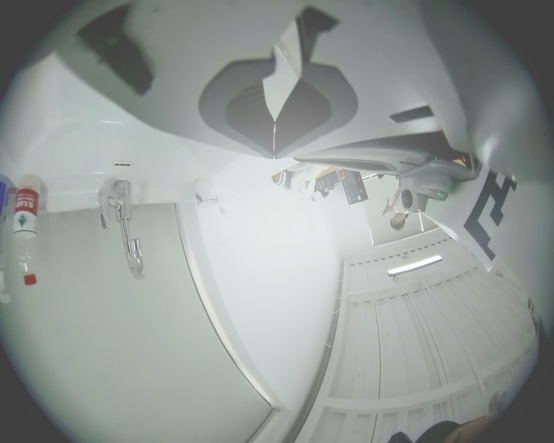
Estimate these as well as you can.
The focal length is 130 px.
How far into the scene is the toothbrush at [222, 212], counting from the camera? 40.7 centimetres
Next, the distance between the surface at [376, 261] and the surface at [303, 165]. 376.3 centimetres
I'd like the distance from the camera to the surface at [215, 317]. 52.4 centimetres
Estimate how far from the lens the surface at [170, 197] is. 38.0 centimetres
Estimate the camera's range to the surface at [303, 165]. 103.6 centimetres
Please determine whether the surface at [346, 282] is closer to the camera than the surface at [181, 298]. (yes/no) no
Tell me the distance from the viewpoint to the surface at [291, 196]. 135.9 centimetres
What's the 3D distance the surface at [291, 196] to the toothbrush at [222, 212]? 103.8 centimetres
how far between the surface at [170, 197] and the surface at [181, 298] 43.0 centimetres
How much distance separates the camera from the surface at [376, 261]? 314.7 centimetres
